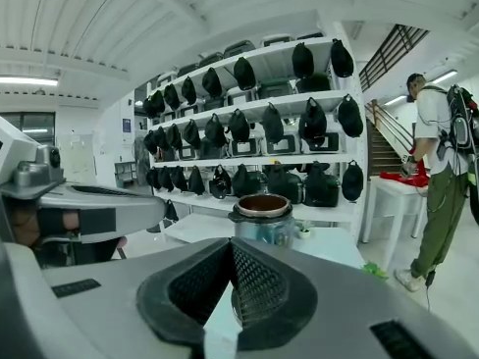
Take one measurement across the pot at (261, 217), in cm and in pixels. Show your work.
True size ≈ 23.9 cm
Edge pixels: (233, 210), (293, 224)
Size in pixels = √((293 − 233)² + (224 − 210)²) = 62 px
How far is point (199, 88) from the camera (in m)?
1.650
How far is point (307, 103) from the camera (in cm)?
86.5
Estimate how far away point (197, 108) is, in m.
1.458
